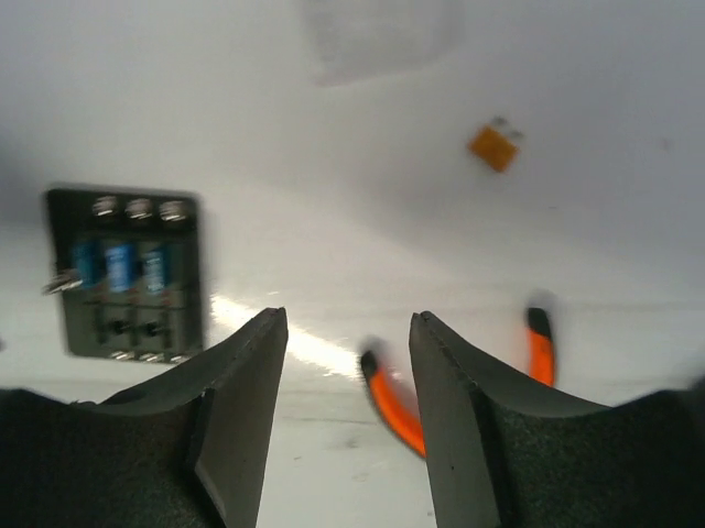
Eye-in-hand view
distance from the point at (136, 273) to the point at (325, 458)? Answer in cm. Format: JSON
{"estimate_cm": 14.2}
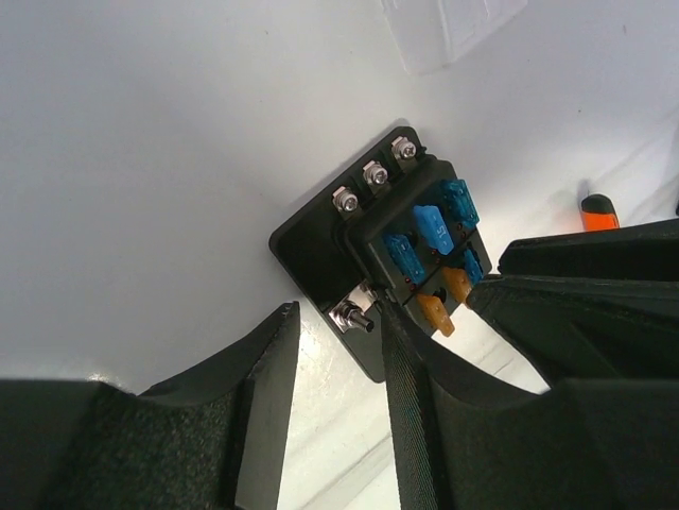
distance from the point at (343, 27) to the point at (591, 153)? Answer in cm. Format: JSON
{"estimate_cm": 17.3}
